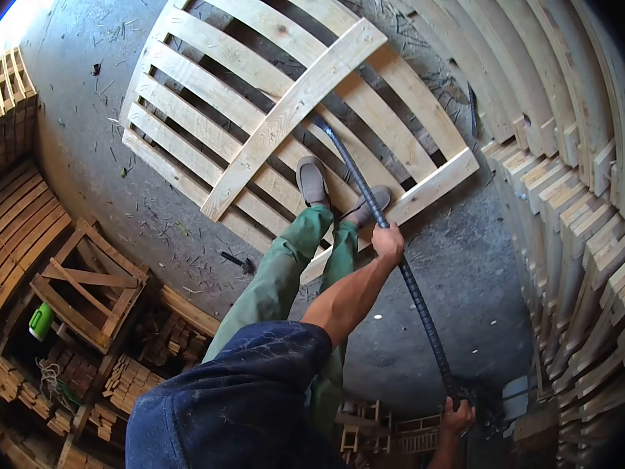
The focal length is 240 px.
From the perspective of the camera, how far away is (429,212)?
96.6 cm

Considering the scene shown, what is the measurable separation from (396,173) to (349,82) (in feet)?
1.195

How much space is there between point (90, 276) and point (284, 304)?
1807 mm

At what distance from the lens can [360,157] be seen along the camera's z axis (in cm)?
78.9

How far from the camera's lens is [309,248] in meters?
0.699

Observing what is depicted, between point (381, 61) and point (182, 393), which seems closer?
point (182, 393)

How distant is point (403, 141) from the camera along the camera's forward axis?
726 millimetres

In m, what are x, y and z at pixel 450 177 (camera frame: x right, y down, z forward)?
(0.515, -0.210, 0.772)

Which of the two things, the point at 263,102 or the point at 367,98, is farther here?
the point at 263,102

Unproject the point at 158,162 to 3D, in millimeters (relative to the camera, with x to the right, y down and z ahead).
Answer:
(-698, -331, 893)

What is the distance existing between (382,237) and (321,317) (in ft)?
1.031

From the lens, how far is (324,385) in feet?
1.423

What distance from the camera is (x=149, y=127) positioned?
77.8cm

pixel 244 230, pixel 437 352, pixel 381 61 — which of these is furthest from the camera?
pixel 244 230

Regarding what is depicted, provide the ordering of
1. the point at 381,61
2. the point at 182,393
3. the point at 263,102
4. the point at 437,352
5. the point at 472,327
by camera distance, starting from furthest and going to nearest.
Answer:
the point at 472,327 > the point at 263,102 > the point at 381,61 > the point at 437,352 > the point at 182,393

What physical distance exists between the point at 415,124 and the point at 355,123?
22.6 cm

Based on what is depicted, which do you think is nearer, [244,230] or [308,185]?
[308,185]

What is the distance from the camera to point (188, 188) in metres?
0.959

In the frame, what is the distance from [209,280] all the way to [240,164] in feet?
3.443

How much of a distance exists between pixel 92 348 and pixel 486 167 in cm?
261.6

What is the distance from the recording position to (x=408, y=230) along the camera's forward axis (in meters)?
1.015

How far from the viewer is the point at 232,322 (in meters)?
0.469

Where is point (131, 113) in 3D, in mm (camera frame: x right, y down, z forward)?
(-790, -536, 730)
